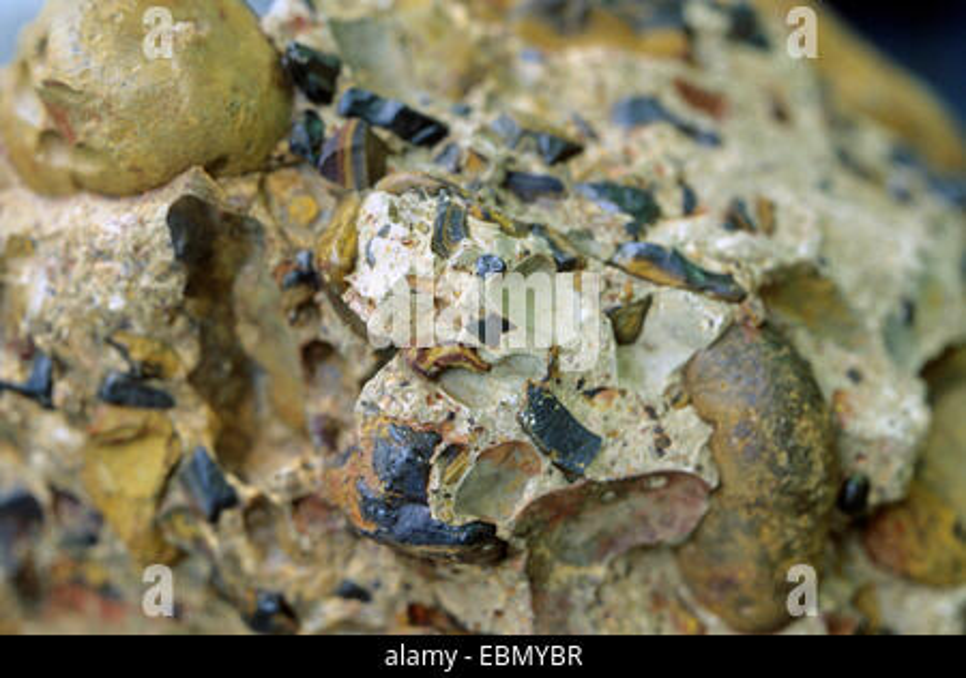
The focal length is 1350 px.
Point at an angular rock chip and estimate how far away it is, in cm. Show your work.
Position in the image: (404, 496)
Edge pixels: (353, 451), (494, 561)
Apparent span = √((494 - 353)² + (561 - 451)²) = 179 px
Real span ≈ 2.4 cm
Distance = focal length · real span / apparent span = 1350 · 2.4 / 179 = 18.1 cm
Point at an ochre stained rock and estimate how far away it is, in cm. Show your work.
Position in the image: (758, 477)
Edge pixels: (754, 631), (765, 329)
Apparent span = √((765 - 754)² + (631 - 329)²) = 302 px
Real span ≈ 4.3 cm
Distance = focal length · real span / apparent span = 1350 · 4.3 / 302 = 19.2 cm
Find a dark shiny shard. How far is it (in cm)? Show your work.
Position in the image: (675, 271)
Edge pixels: (617, 252), (745, 295)
Apparent span = √((745 - 617)² + (295 - 252)²) = 135 px
Real span ≈ 1.9 cm
Distance = focal length · real span / apparent span = 1350 · 1.9 / 135 = 19.0 cm
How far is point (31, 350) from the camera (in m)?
0.208
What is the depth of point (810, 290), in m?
0.210
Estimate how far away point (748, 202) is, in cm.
21.7
